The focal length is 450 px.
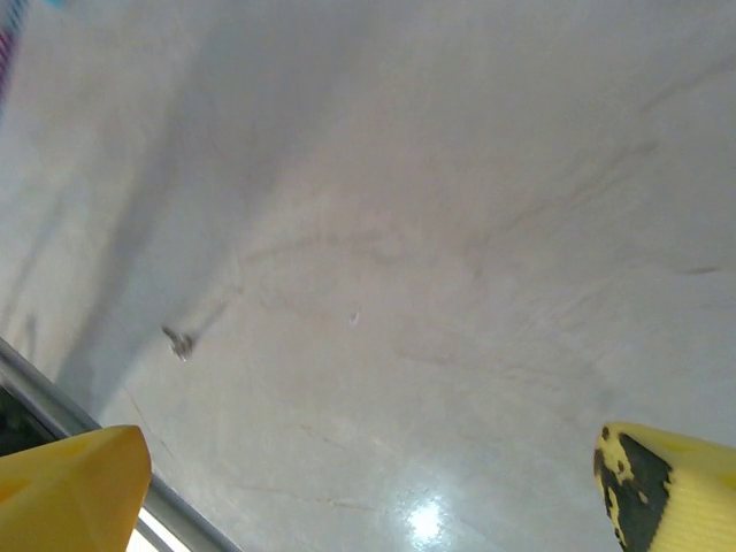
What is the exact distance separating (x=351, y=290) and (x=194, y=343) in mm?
132

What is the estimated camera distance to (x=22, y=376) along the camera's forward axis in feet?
1.39

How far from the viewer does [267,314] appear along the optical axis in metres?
0.28

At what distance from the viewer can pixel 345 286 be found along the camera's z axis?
256mm

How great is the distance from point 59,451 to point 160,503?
0.29m

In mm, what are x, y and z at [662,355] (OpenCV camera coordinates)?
(120, 31, 179)

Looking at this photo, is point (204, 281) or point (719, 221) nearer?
point (719, 221)

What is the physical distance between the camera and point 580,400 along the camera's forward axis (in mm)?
192

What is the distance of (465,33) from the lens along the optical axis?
0.761 ft

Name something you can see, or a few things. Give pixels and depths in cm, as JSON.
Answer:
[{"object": "key", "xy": [178, 340], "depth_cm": 32.2}]

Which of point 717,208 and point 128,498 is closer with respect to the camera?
point 128,498

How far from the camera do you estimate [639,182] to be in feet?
0.61

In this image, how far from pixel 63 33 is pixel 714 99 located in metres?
0.54

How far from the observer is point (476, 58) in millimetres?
228

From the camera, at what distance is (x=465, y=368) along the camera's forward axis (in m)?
0.22

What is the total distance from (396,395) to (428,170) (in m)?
0.12

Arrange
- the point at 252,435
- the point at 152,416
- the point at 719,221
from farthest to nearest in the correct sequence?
the point at 152,416, the point at 252,435, the point at 719,221

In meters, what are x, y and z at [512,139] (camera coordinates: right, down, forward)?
(0.072, -0.066, 0.216)
